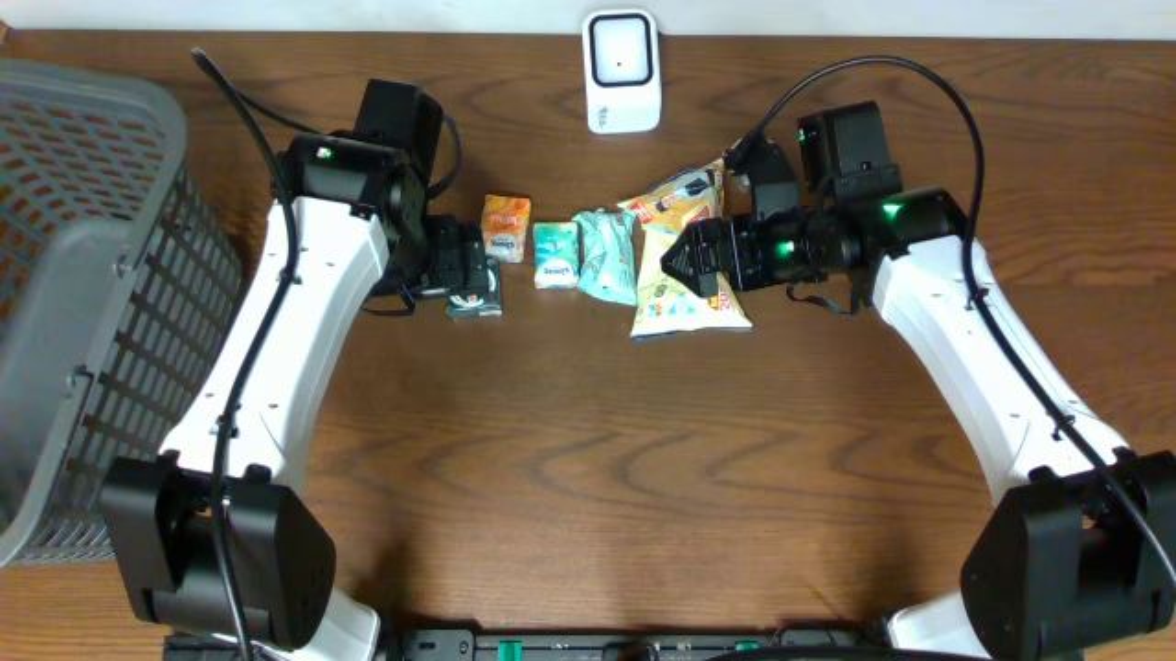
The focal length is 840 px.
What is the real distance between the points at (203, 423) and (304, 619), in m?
0.125
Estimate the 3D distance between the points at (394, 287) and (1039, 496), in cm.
48.9
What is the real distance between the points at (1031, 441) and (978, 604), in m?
0.111
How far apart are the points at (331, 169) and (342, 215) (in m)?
0.038
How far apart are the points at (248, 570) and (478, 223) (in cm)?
39.0
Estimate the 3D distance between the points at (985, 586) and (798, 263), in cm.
29.5
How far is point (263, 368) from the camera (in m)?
0.451
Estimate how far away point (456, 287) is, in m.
0.699
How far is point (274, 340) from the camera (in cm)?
46.0
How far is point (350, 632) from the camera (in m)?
0.634
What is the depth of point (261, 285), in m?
0.480
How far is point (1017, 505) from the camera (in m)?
0.423
